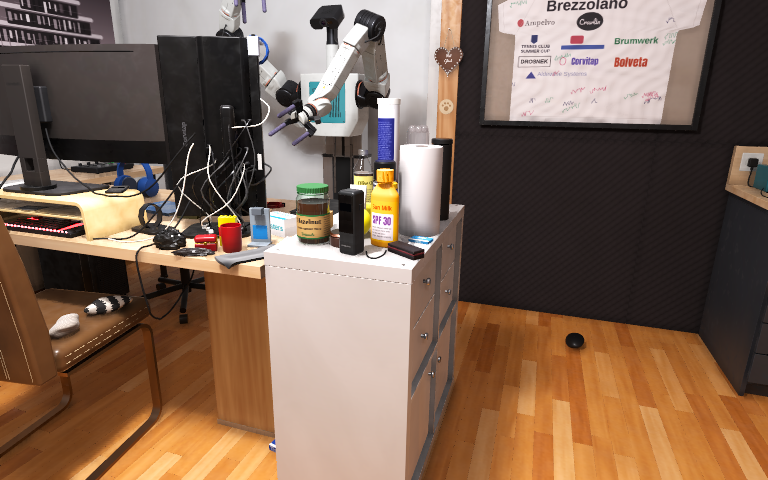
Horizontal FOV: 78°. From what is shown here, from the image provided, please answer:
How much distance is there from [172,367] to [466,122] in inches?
75.34

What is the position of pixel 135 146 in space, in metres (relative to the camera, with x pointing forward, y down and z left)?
(1.486, -0.292, 0.777)

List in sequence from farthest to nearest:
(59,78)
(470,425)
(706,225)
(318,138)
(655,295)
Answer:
(318,138), (655,295), (706,225), (470,425), (59,78)

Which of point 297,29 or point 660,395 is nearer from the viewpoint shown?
point 660,395

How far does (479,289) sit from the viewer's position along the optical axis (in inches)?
111.32

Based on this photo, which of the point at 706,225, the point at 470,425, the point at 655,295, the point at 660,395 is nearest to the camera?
the point at 470,425

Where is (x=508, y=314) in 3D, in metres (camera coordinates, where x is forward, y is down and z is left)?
(2.716, 0.425, -0.711)

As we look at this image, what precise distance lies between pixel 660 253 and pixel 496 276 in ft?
2.790

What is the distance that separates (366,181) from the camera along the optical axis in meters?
1.640

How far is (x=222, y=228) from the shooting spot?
132.0cm

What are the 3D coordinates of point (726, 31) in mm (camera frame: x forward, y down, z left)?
(2151, -943, -1549)

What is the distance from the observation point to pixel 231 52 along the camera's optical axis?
1413 millimetres

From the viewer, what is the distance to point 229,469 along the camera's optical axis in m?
1.548

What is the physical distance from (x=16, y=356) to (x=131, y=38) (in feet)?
8.761

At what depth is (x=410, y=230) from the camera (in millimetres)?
1376

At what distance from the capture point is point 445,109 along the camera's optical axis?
8.551 ft

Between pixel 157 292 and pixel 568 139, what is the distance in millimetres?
2393

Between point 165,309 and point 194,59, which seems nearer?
point 194,59

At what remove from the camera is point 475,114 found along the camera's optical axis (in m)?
2.580

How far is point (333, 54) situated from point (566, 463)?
78.27 inches

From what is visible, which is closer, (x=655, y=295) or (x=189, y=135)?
(x=189, y=135)

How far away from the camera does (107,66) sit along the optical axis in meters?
1.426

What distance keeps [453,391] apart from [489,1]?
1887 millimetres
